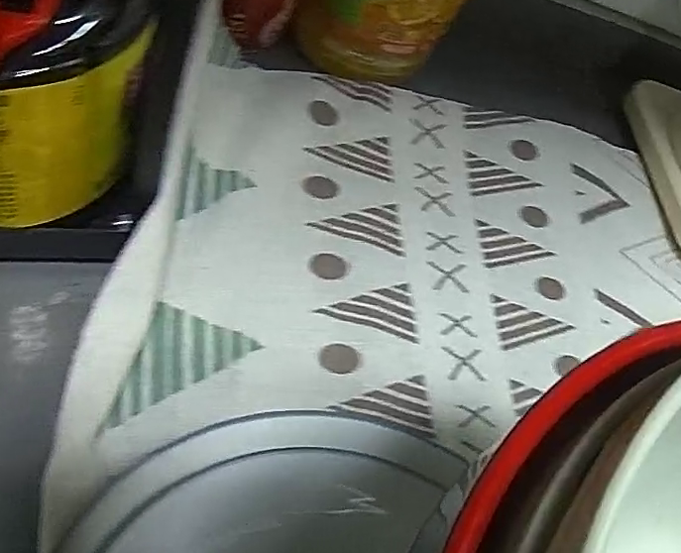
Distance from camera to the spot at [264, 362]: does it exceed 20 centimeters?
Yes
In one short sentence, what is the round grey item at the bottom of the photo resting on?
It is resting on a pale cloth printed with geometric shapes.
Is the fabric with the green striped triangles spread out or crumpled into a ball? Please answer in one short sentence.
The fabric is spread out.
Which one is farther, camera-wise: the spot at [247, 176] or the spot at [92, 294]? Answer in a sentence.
The spot at [247, 176] sits farther back.
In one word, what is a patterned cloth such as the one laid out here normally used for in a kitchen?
Drying
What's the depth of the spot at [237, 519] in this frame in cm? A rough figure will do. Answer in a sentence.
The depth is 24 centimeters.
